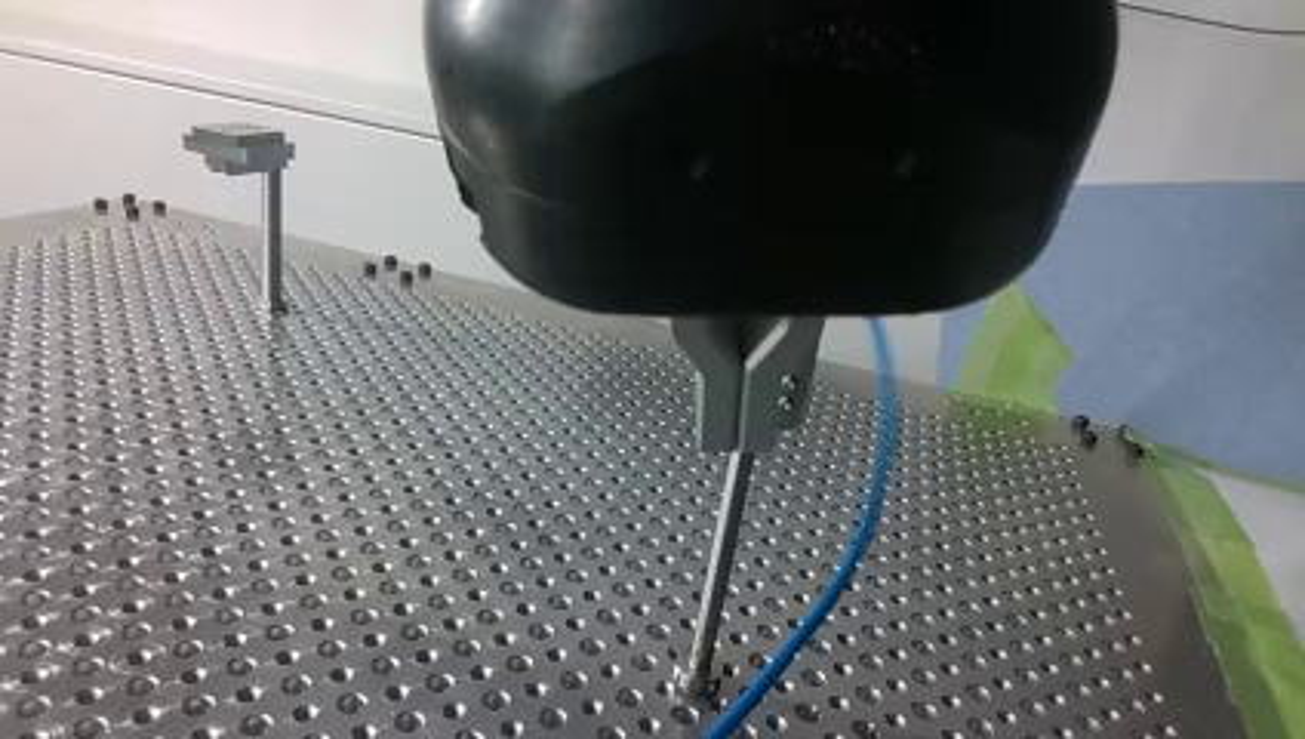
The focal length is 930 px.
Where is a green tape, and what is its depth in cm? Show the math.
Position in the image: (1017, 358)
Edge pixels: (976, 335), (1067, 362)
Span in the image = sqrt((1067 - 976)^2 + (362 - 335)^2) = 95 px
Physical span: about 6.8 cm
Distance = focal length * physical span / span in the image = 930 * 6.8 / 95 = 66.6 cm
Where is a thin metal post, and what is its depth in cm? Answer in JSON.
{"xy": [700, 685], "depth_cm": 32.6}
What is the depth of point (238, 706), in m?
0.288
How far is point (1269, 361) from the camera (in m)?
0.830
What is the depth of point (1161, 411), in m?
0.815
